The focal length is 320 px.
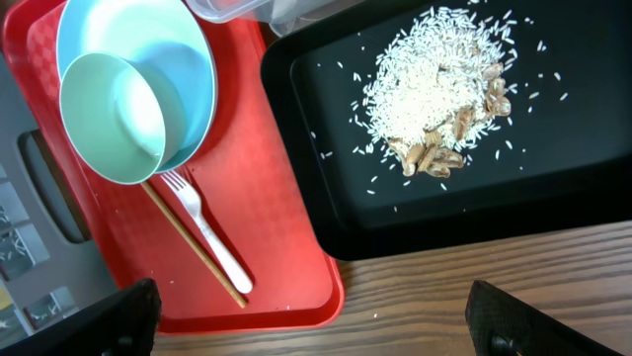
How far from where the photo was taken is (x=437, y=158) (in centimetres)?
26.1

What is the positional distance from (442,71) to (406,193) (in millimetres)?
103

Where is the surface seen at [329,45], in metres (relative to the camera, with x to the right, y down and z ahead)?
(0.013, -0.108, 0.262)

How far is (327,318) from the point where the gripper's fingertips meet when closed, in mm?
256

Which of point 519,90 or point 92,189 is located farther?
point 92,189

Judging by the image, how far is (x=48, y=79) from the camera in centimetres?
36.2

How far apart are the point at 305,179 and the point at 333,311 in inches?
5.74

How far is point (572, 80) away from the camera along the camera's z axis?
222 millimetres

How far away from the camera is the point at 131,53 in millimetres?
314

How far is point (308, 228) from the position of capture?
0.319m

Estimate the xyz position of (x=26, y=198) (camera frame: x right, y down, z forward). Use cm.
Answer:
(-33.3, 2.4, 36.8)

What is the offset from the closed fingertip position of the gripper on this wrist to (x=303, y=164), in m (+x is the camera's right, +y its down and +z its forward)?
(-0.008, -0.046, 0.180)

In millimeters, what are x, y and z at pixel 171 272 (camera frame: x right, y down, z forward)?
(-175, 118, 395)

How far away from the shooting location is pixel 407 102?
0.253m

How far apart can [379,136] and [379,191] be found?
49 millimetres

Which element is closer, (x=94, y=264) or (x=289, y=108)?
(x=289, y=108)

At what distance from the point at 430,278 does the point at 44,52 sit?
47.2cm

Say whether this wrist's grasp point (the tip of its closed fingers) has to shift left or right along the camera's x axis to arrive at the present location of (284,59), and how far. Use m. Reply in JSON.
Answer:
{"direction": "left", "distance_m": 0.023}

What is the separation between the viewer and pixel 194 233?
36.3 centimetres

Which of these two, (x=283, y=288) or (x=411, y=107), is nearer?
(x=411, y=107)

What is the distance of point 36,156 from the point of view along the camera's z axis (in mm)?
384

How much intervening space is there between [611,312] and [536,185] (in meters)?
0.128

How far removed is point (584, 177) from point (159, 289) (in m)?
0.460

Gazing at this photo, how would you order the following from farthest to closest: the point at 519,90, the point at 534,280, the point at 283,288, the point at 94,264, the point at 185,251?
the point at 94,264 → the point at 185,251 → the point at 283,288 → the point at 534,280 → the point at 519,90

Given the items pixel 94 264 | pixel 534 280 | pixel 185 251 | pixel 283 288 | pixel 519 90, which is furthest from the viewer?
pixel 94 264

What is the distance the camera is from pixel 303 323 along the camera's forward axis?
13.28 inches

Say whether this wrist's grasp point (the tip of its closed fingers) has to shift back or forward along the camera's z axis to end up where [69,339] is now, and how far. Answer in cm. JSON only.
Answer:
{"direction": "back", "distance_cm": 3.4}
